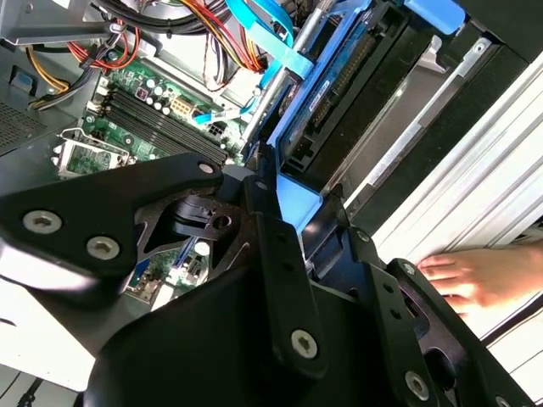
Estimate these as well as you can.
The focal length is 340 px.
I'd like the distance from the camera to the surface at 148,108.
Around 337 millimeters.
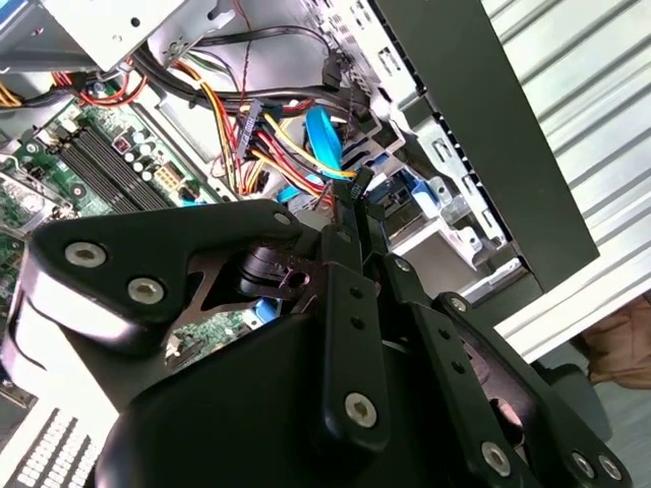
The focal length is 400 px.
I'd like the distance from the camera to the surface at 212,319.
Around 401 millimeters.
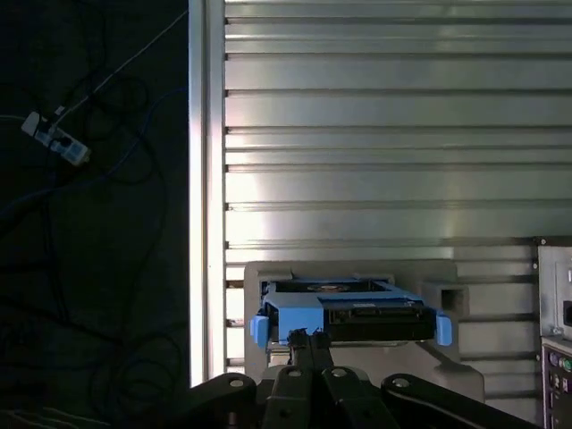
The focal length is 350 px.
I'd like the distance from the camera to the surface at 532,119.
Around 374 millimeters.
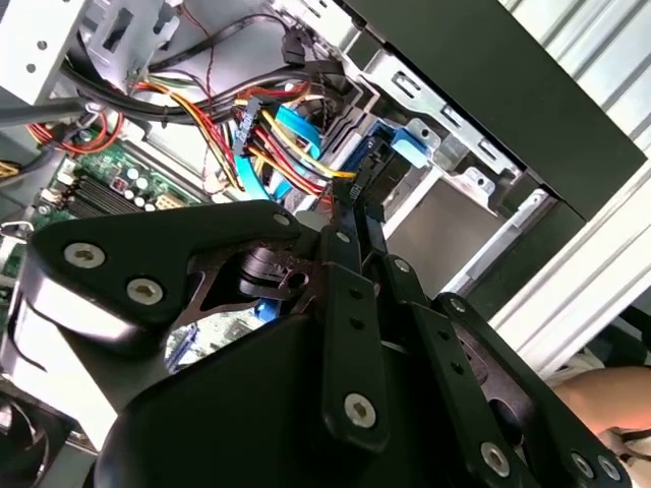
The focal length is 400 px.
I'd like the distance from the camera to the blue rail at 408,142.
Around 178 millimeters.
